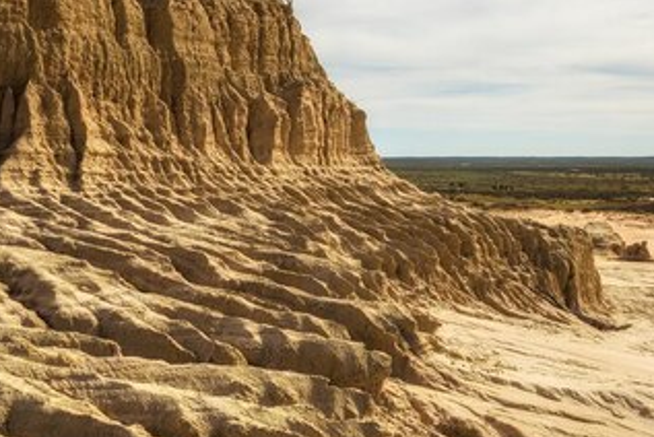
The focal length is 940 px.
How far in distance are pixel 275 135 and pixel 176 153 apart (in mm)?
2551

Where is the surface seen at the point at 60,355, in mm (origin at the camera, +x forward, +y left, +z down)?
(8028, 2246, 1152)

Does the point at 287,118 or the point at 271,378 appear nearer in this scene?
the point at 271,378

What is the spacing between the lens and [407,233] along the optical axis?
1652 cm

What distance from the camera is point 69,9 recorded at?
13.4 m

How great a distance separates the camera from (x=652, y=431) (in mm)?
11936

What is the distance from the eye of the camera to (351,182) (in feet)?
58.4

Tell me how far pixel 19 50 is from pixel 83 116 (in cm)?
125

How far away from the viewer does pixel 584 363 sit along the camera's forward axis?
1431 centimetres

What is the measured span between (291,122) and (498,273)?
4886 millimetres

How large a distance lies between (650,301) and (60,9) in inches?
684

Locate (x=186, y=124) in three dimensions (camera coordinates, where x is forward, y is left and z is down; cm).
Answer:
(1485, 223, -150)

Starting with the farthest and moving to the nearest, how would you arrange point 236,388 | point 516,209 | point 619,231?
point 516,209 → point 619,231 → point 236,388

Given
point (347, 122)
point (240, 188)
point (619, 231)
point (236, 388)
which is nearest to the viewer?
point (236, 388)

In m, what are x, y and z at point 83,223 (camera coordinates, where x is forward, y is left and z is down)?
(11.42, 2.95, 0.06)

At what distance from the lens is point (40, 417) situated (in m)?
6.93

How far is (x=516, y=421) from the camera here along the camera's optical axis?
10.7m

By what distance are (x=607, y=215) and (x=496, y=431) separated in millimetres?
56307

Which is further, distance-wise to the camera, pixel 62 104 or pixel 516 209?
pixel 516 209

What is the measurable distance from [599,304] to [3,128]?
540 inches

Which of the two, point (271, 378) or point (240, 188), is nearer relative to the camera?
point (271, 378)

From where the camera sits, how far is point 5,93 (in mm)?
12675

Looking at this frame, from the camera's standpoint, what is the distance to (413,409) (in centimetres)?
1002
